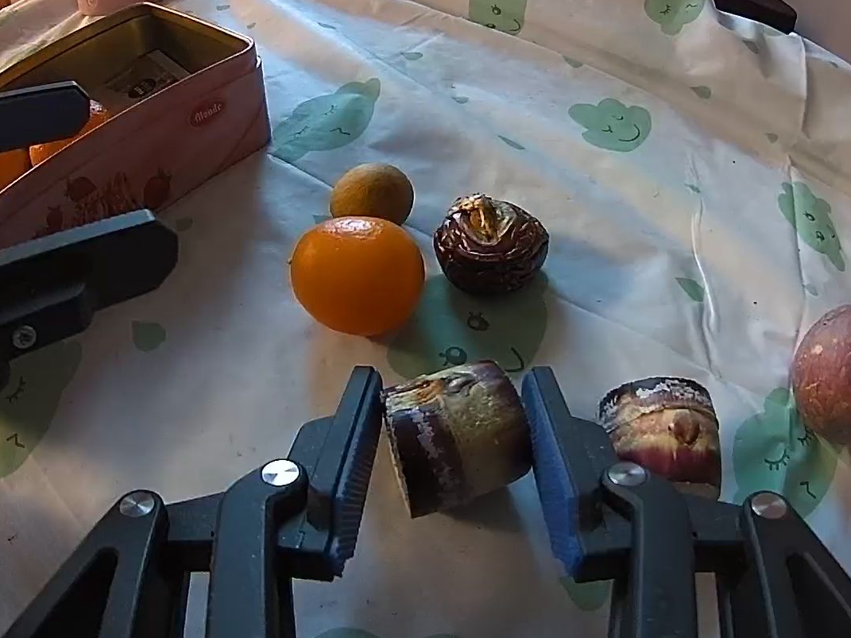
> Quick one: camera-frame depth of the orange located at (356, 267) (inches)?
5.2
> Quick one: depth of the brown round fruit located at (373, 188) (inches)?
6.4
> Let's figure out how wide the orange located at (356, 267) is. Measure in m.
0.039
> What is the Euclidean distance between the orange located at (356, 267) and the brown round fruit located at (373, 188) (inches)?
1.6
